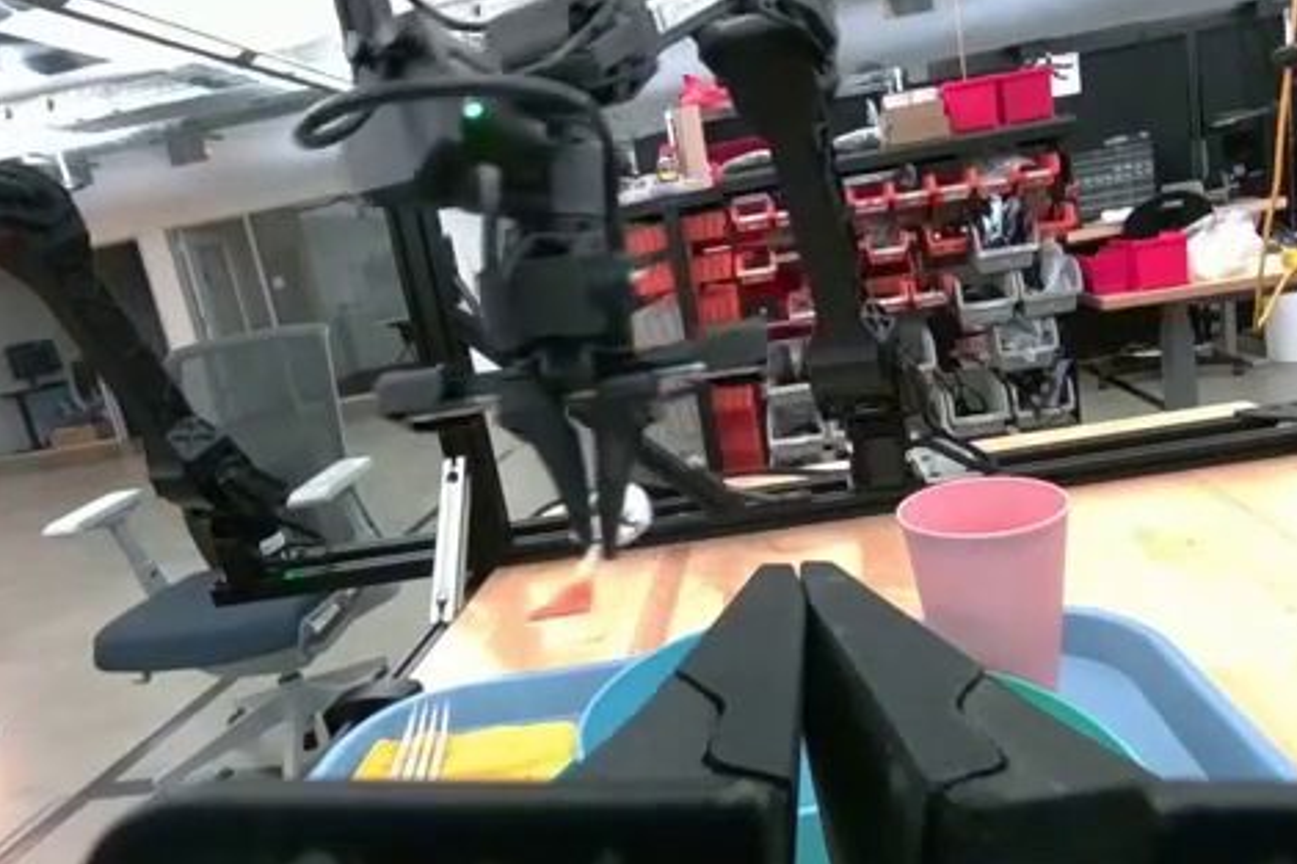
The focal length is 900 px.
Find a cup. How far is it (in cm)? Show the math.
Location: (986, 594)
Endpoints: (914, 578), (1063, 584)
Span in pixels = √((1063 - 914)² + (584 - 578)²) = 149 px
Physical span ≈ 6.8 cm
Distance = focal length · physical span / span in pixels = 900 · 6.8 / 149 = 41.1 cm
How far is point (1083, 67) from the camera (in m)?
4.32
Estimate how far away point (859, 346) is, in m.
0.72
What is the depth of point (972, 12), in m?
4.50
